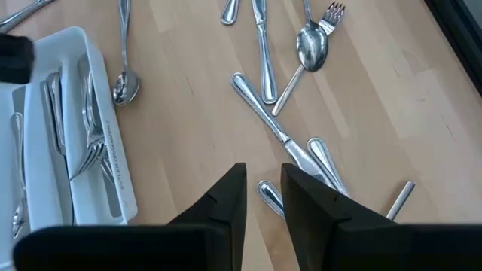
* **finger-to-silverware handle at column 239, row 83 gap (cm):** 23.1
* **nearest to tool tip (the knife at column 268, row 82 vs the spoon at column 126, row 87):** knife
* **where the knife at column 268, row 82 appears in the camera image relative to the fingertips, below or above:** above
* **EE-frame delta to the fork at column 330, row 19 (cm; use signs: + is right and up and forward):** 10.7, 8.5, 25.5
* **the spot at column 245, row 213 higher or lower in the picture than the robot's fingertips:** lower
